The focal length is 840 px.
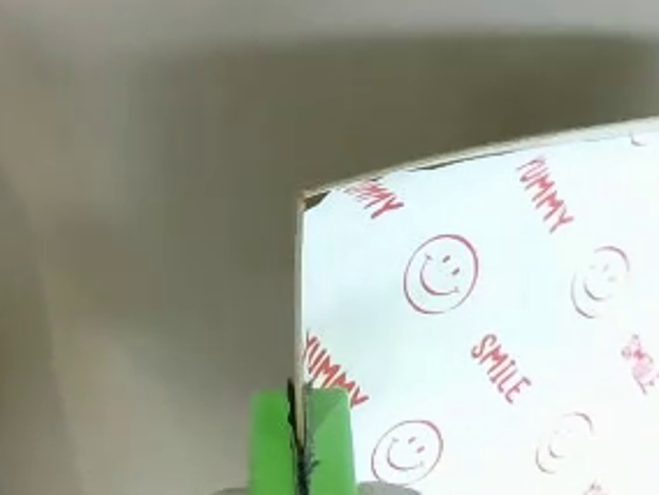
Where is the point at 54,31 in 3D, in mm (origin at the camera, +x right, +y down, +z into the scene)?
(-66, -51, 189)

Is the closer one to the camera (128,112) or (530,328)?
(530,328)

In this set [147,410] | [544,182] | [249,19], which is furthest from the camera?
[147,410]

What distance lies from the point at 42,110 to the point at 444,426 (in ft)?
0.395

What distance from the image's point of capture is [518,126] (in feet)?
0.699

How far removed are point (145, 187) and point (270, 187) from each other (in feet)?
0.103

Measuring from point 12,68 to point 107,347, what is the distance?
0.078 meters

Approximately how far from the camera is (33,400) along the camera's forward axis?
22.3cm

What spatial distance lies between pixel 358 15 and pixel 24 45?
0.082m

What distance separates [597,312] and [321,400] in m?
0.077

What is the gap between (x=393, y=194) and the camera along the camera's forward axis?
15.7 cm

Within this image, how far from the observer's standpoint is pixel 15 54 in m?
0.189

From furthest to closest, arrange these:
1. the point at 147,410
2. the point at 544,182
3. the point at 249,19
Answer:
1. the point at 147,410
2. the point at 249,19
3. the point at 544,182

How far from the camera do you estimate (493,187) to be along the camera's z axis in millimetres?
164

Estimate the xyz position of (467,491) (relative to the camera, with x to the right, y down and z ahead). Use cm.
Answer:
(3.2, 5.7, 19.0)

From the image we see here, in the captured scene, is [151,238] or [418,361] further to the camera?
[151,238]

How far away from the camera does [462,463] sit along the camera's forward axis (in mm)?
186

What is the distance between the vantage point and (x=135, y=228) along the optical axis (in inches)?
8.25

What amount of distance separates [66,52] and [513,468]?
0.145 metres

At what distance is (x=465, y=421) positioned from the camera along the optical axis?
0.595 feet

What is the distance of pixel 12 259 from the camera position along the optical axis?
208mm

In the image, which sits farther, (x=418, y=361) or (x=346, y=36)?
(x=346, y=36)

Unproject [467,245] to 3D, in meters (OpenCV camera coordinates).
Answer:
(0.028, 0.000, 0.166)
